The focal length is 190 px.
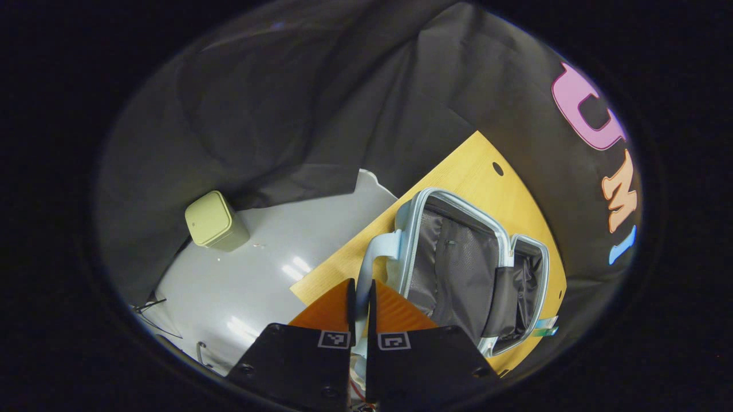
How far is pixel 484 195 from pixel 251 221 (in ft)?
3.083

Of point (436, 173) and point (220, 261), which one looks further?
point (220, 261)

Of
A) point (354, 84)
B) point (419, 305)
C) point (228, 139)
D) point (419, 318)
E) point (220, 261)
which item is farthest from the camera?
point (220, 261)

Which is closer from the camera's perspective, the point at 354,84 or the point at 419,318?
the point at 419,318

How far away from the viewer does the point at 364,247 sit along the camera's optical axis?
23.1 centimetres

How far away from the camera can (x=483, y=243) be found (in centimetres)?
24.0

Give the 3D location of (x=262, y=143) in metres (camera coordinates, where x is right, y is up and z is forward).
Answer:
(-0.301, 0.216, 0.437)

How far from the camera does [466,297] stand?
0.197 meters

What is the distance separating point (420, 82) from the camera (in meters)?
0.506

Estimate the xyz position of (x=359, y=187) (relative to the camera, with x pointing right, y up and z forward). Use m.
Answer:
(-0.039, 0.138, 1.040)

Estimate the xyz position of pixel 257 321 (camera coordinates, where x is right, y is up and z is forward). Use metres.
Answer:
(-0.506, -0.593, 0.580)

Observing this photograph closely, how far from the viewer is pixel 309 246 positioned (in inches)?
32.21

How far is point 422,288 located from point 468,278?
8.5cm

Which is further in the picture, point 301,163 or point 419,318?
point 301,163

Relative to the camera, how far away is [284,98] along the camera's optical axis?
1.089 feet

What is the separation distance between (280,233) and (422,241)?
0.760 m

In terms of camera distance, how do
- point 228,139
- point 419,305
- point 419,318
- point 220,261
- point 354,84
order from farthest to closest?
point 220,261 > point 354,84 > point 228,139 > point 419,305 > point 419,318

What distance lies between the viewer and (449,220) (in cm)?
23.7

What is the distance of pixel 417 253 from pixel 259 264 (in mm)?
783

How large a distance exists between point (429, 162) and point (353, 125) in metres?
0.393

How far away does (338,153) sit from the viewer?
2.482 ft

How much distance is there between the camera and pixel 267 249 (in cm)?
74.7

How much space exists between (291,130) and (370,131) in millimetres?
368
